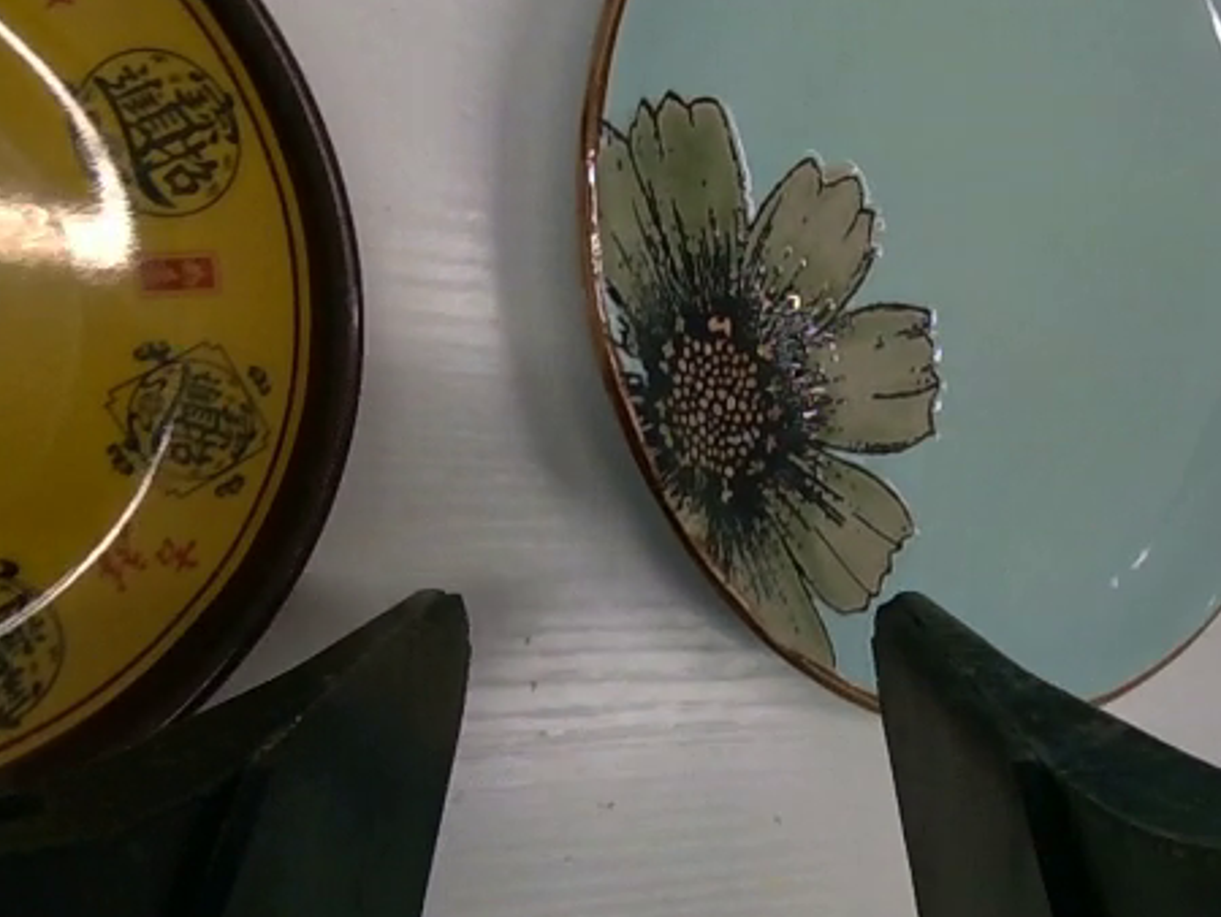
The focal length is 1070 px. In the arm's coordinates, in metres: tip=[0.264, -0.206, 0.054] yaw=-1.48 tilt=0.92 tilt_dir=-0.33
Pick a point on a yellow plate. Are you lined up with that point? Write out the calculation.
Yellow plate: at (99, 297)
Spot straight below the gripper: (569, 579)
Gap right in the image ≈ -0.070 m
Gap up in the image ≈ 0.046 m
Image right, in the arm's axes = (cos(yaw), sin(yaw)) = (cos(-1.48), sin(-1.48)) = (0.091, -0.996)
Image up, in the arm's axes = (-sin(yaw), cos(yaw)) = (0.996, 0.091)
Move = gap right * image right + gap up * image up = -0.070 * (0.091, -0.996) + 0.046 * (0.996, 0.091) = (0.039, 0.074) m
New position = tip + move = (0.264, -0.206) + (0.039, 0.074) = (0.303, -0.132) m
Length of the move = sqrt(0.039^2 + 0.074^2) = 0.084 m
Lined up (within 0.02 m)? 0.084 >= 0.02, so no
